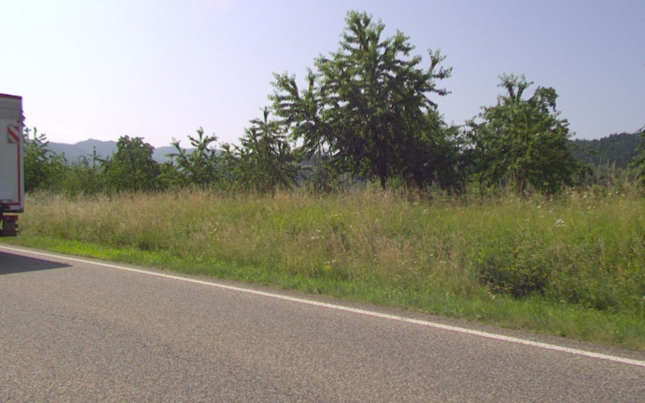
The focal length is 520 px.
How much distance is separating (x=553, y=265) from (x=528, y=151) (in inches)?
396

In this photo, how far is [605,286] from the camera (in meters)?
7.14

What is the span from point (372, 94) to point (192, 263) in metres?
11.5

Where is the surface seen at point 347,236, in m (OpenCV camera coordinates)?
(0.52, 0.68, 10.63)

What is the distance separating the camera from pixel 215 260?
35.5 feet

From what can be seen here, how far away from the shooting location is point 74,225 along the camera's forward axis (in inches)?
715

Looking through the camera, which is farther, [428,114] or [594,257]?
[428,114]

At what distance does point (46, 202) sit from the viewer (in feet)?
37.9

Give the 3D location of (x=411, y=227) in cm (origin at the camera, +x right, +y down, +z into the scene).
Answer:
(188, 52, 1091)

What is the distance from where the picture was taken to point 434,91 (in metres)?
20.1

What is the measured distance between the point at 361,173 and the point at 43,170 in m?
13.6

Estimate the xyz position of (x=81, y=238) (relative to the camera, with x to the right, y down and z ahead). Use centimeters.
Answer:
(-792, 117, 1720)

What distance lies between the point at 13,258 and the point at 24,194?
2.38 meters

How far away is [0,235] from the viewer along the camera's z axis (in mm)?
11549

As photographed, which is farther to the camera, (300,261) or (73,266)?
(73,266)

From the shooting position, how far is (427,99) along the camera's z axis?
19.9 metres

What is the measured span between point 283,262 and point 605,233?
5.53 m

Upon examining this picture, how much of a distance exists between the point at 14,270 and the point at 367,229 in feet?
23.6

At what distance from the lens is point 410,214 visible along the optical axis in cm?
1140

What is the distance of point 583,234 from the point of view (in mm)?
8670

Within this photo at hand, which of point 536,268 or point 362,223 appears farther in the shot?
point 362,223

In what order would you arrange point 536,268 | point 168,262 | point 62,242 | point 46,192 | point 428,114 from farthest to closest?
point 428,114 > point 62,242 > point 46,192 > point 168,262 > point 536,268

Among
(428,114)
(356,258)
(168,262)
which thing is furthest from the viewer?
(428,114)
